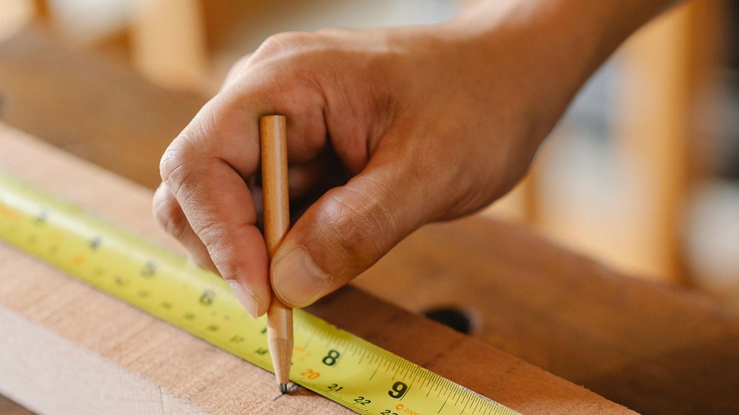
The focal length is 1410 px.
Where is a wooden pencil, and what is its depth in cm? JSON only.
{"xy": [275, 235], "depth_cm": 42.9}
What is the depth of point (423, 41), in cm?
46.5
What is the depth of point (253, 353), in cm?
43.7
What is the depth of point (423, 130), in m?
0.448
